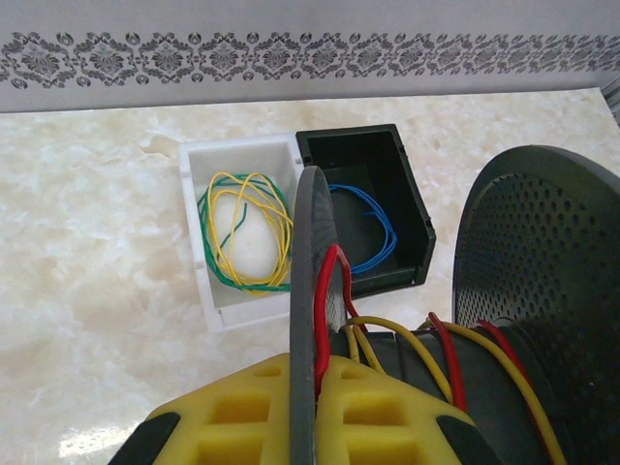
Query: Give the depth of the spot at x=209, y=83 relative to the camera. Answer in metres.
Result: The spot at x=209, y=83 sits about 0.452 m away.
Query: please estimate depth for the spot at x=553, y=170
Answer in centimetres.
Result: About 9.3 cm.
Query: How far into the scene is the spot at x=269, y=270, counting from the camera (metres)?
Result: Roughly 0.422 m.
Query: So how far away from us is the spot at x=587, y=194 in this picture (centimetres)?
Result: Depth: 8.4 cm.
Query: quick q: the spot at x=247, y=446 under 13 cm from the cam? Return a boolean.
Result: True
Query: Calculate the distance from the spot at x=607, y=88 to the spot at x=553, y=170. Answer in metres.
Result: They're about 0.789 m apart.
